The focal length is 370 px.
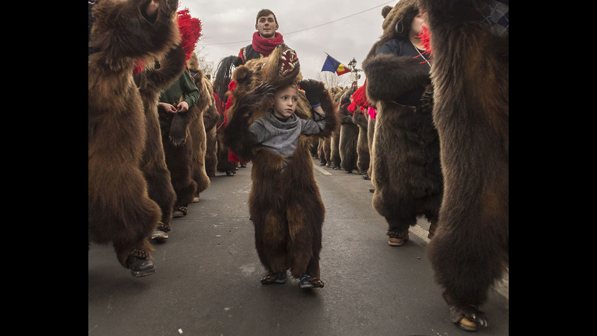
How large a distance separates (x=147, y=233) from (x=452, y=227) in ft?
6.93

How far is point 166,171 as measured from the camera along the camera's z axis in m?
4.11

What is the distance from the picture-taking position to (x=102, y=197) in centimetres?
248

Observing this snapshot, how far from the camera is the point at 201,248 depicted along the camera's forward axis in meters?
3.78

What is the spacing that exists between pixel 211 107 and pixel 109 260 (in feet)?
16.0

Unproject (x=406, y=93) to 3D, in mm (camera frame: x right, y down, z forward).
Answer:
(958, -662, 3309)

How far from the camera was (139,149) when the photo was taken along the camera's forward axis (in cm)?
278

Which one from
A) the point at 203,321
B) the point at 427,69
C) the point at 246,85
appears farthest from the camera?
the point at 427,69

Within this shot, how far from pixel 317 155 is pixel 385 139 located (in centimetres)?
1777

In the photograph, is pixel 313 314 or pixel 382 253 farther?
pixel 382 253

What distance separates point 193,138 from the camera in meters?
5.80

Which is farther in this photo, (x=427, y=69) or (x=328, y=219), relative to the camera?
(x=328, y=219)

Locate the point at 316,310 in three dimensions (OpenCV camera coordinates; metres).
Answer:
(0.12, 0.92, 2.40)

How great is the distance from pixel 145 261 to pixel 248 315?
1.03 metres

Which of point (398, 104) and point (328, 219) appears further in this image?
point (328, 219)

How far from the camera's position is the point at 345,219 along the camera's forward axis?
512 centimetres

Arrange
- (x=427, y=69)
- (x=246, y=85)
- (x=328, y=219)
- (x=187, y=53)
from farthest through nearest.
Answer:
(x=328, y=219) → (x=187, y=53) → (x=427, y=69) → (x=246, y=85)

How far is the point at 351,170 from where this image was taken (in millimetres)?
11992

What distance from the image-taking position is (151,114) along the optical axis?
3.88 meters

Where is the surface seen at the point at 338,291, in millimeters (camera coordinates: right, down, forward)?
(291, 901, 2705)

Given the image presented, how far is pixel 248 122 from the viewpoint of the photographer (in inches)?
106

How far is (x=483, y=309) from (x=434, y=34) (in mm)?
1734

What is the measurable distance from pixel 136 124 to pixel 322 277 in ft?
6.10
